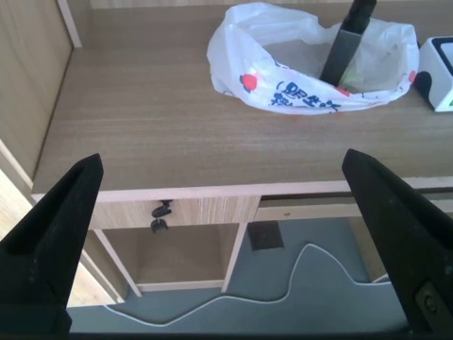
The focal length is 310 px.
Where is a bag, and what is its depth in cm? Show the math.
Pixel: (256, 71)
Endpoints: (209, 48), (413, 78)
Size in the image = √((413 - 209)² + (78 - 48)²) = 206 px
Real size ≈ 30.3 cm
Depth = focal length · real size / size in the image = 310 · 30.3 / 206 = 45.6 cm
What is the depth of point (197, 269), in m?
0.920
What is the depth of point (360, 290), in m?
1.021
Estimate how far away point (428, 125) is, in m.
0.478
